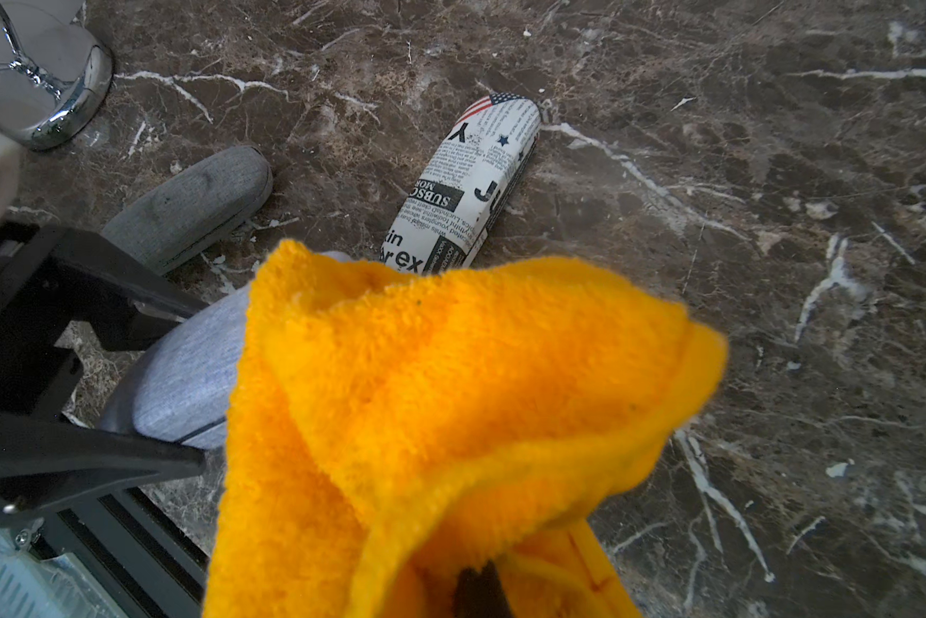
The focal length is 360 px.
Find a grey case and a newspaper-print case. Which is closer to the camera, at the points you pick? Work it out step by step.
Grey case: at (191, 204), depth ≈ 29.8 cm
Newspaper-print case: at (469, 189), depth ≈ 24.1 cm
Comparison: 24.1 < 29.8
Closer to the camera: newspaper-print case
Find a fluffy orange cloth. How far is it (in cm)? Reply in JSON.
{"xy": [447, 416], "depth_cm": 6.6}
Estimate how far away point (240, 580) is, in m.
0.083
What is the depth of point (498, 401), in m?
0.067
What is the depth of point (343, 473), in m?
0.071
